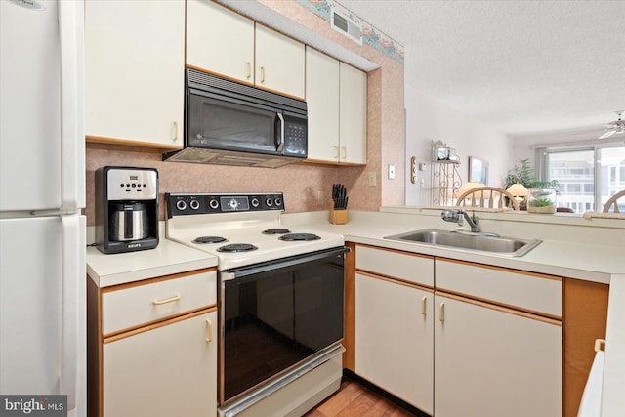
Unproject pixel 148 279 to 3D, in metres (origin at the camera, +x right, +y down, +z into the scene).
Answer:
(-0.55, 0.24, 1.07)

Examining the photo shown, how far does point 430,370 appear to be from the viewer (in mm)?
1466

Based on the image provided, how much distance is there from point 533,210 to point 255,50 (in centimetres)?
178

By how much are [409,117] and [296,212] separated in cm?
211

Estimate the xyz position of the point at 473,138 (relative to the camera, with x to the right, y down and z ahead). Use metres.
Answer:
(2.69, -1.18, 5.27)

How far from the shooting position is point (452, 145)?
4594mm

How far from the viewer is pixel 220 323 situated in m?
1.22

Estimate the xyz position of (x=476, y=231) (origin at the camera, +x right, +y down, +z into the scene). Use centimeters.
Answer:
(96, 14, 185)

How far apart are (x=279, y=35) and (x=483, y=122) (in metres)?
4.97

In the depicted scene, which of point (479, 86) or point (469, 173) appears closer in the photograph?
point (479, 86)

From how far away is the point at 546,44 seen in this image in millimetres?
2529

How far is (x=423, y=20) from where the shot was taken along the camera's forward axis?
2.16m

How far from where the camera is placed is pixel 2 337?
2.31 feet

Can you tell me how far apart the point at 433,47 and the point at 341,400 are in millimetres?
2644

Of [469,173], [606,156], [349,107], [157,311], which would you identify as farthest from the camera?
[606,156]

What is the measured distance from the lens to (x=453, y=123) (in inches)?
182

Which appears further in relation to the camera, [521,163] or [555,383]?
[521,163]

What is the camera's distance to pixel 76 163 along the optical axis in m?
0.77

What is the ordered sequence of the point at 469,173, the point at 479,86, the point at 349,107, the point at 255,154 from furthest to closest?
1. the point at 469,173
2. the point at 479,86
3. the point at 349,107
4. the point at 255,154

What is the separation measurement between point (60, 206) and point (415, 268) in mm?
1355

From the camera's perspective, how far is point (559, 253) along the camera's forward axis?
52.7 inches

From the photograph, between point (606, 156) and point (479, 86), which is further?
point (606, 156)

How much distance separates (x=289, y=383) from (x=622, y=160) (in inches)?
304
